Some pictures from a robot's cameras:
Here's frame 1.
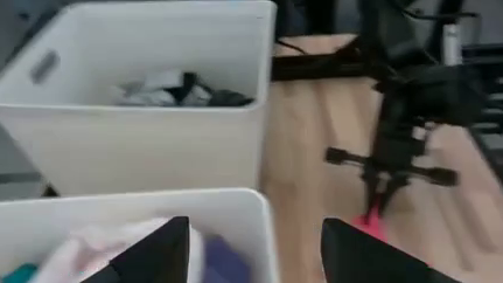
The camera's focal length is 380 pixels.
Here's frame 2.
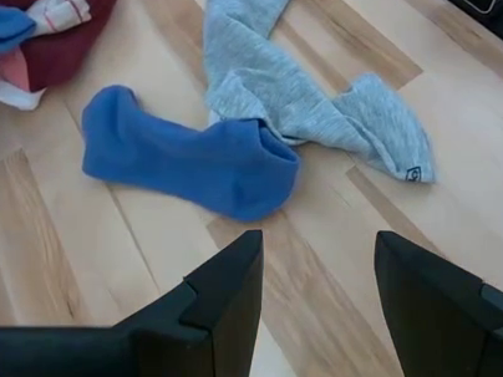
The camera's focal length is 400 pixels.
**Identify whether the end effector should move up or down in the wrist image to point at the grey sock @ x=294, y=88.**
Up

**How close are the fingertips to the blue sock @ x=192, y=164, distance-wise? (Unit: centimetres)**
15.5 cm

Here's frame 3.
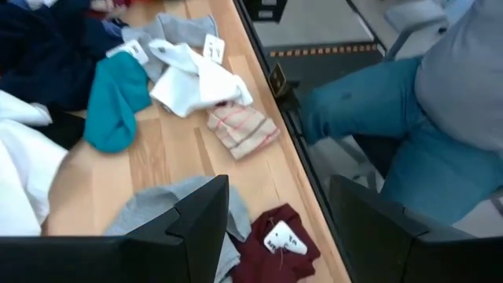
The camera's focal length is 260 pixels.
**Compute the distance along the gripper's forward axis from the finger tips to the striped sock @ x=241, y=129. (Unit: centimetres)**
24.9 cm

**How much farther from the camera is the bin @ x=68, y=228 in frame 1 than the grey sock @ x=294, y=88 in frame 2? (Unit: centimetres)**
11.2 cm

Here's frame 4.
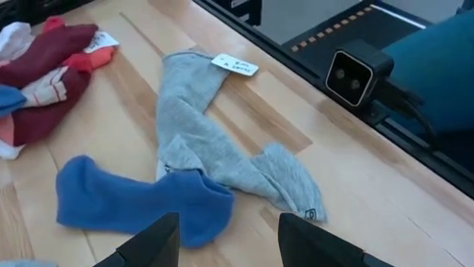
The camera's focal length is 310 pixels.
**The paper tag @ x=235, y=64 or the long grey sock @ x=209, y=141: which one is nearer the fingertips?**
The long grey sock

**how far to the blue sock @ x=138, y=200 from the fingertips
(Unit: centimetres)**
15.5 cm

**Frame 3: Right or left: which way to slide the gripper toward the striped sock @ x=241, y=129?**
Left

